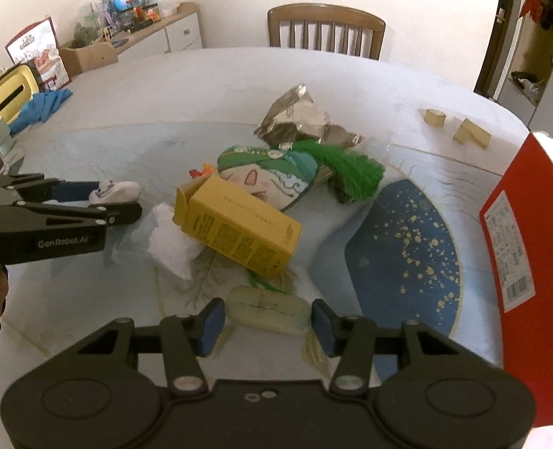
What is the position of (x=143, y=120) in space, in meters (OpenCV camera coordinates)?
(-0.183, -0.147, 0.328)

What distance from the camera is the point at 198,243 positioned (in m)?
0.180

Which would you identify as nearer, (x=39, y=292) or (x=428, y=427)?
(x=428, y=427)

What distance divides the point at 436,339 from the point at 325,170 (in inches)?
6.41

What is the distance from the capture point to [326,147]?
0.682 feet

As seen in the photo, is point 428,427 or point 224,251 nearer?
point 428,427

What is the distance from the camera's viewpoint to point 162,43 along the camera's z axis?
2.439ft

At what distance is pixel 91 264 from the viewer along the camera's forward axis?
0.645 ft

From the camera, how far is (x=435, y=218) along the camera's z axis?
0.720ft

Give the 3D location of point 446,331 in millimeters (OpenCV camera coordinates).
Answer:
(124, 75, 159)

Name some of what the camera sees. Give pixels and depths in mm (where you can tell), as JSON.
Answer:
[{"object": "red box", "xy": [514, 247]}, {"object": "blue cloth", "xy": [43, 106]}, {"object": "silver foil bag", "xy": [297, 119], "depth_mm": 228}, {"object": "pale green soap-like bar", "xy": [270, 313], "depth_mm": 134}, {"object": "yellow box", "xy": [239, 229], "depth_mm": 160}]

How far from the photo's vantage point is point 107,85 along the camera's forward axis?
442 mm

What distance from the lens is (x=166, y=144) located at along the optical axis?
28.9 centimetres

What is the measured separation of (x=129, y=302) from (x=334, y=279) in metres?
0.153

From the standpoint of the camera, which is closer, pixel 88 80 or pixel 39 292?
pixel 39 292

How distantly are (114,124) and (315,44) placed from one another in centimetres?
95.0

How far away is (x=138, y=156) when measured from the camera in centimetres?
28.0
